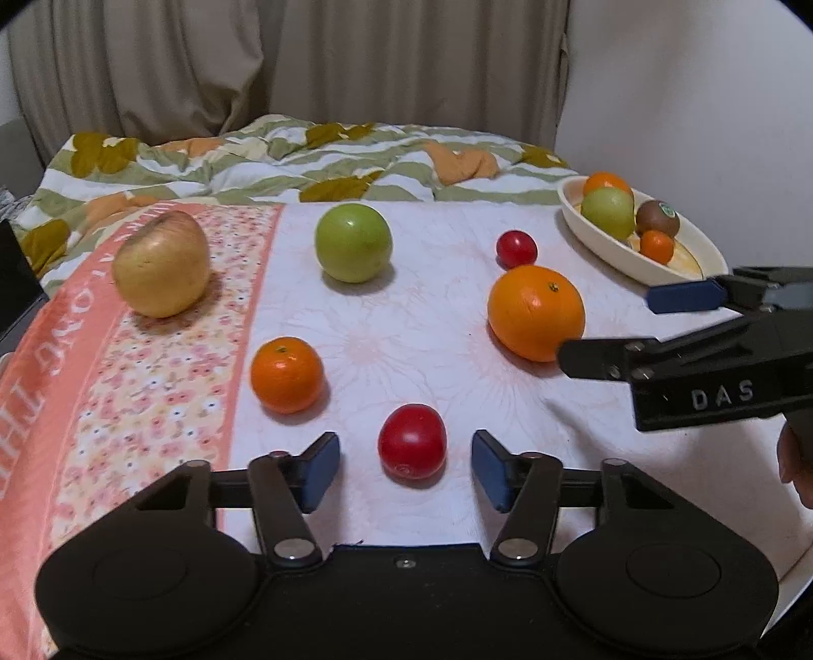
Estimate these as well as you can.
Q: If the brown kiwi and the green apple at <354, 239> traded places, would the brown kiwi then be on the left or right of the green apple in the photo?
A: Left
Q: If the small glossy red fruit at <413, 434> is dragged toward the brown kiwi, which side of the small glossy red fruit at <413, 434> trails, left or right?
A: Left
Q: If a gradient fades the image to black at its bottom edge, which of the brown kiwi or the small glossy red fruit at <413, 434> would be dimmed more?
A: The small glossy red fruit
Q: A robot reported the small glossy red fruit at <413, 434> as the less distant object compared with the green apple. Was that report accurate?
A: Yes
Q: If someone denied that the brown kiwi is farther from the camera than the small glossy red fruit at <413, 434>, would they be wrong or right?
A: Wrong
Q: Taking min over x of the image's centre point and the cream plate at <698, 260>, which would be picked, the centre or the object?
A: The centre
